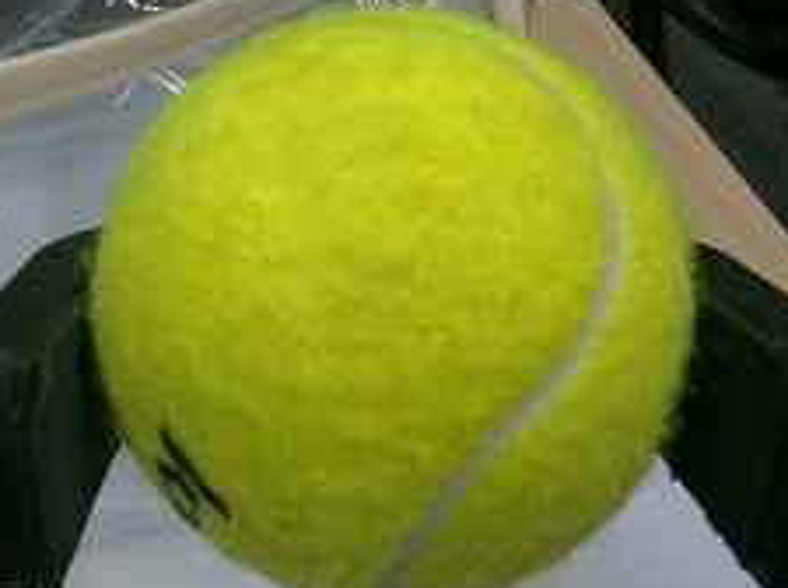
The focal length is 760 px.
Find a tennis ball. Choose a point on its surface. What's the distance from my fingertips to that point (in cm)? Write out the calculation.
Where the fingertips would meet: at (370, 278), depth ~ 11.2 cm
Tennis ball: at (390, 274), depth ~ 6.2 cm
Ahead = object depth - fingertip depth = 6.2 - 11.2 = -5.0 cm
Right of the fingertips ~ -0.2 cm
Down from the fingertips ~ -0.3 cm
Distance = sqrt(ahead**2 + right**2 + down**2) = sqrt((-5.0)**2 + (-0.2)**2 + (-0.3)**2) = 5.0 cm
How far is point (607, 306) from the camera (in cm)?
6.4
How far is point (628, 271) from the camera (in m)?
0.07
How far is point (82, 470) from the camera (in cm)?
8.0
